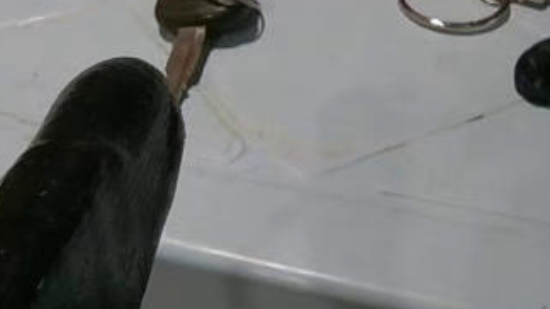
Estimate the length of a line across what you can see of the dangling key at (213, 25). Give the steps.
Real size ≈ 3.3 cm
Endpoints: (163, 34), (261, 18)
Size in pixels = √((261 − 163)² + (34 − 18)²) = 99 px
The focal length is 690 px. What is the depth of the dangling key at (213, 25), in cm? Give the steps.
Depth = focal length × real size / size in pixels = 690 × 3.3 / 99 = 23.0 cm
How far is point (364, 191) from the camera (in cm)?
19.0
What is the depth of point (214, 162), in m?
0.196
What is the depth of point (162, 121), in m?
0.094
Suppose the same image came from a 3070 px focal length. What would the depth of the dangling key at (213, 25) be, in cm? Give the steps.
Depth = focal length × real size / size in pixels = 3070 × 3.3 / 99 = 102.3 cm
